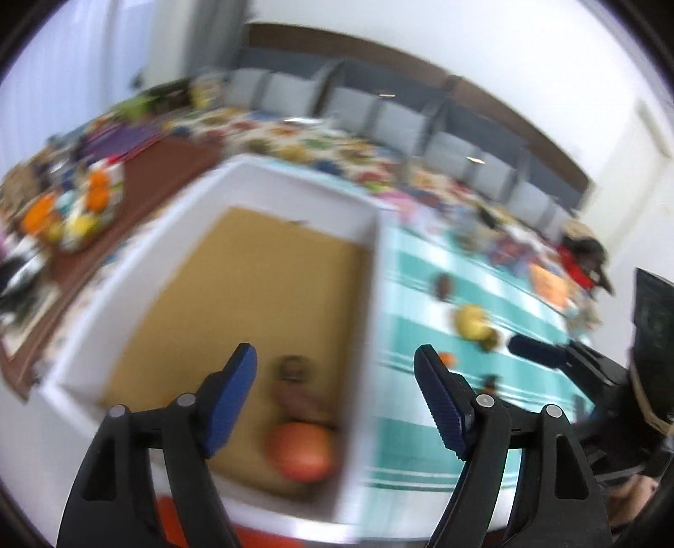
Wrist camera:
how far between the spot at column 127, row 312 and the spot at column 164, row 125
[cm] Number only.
110.8

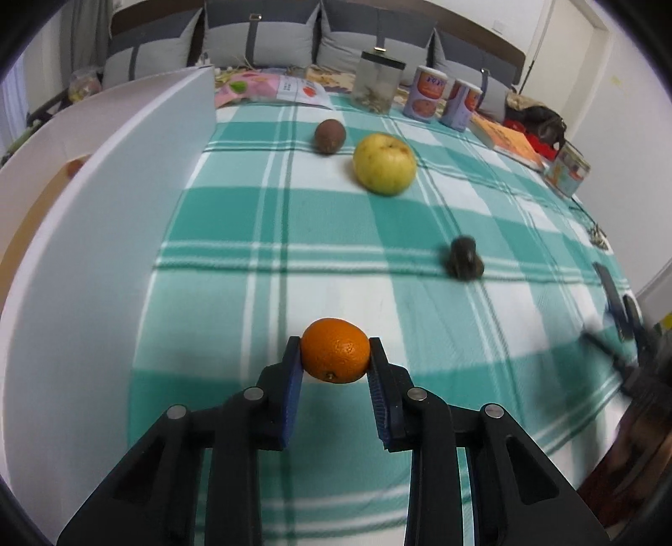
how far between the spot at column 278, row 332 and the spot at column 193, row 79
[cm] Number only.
26.1

